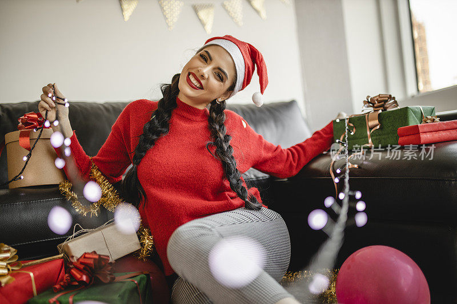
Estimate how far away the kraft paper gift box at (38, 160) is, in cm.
107.1
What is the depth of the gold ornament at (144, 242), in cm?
106.2
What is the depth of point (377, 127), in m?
1.263
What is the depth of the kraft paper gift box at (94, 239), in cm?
97.0
